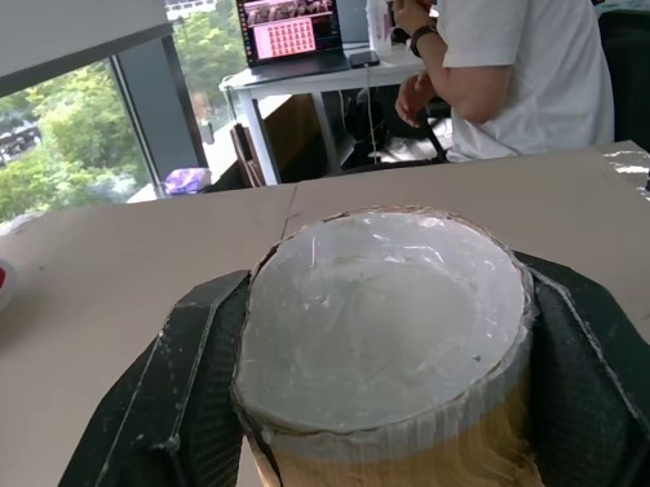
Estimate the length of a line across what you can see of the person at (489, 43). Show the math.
Physical span ≈ 30.2 cm
Edge pixels: (419, 53), (599, 30)
Apparent span = √((599 - 419)² + (53 - 30)²) = 181 px
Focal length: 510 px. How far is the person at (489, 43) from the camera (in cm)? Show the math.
Depth = focal length · physical span / apparent span = 510 · 30.2 / 181 = 85.1 cm
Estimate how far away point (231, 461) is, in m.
0.079
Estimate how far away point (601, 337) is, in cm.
6.5
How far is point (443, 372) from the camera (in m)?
0.072
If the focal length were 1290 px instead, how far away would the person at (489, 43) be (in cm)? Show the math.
Depth = focal length · physical span / apparent span = 1290 · 30.2 / 181 = 215.2 cm
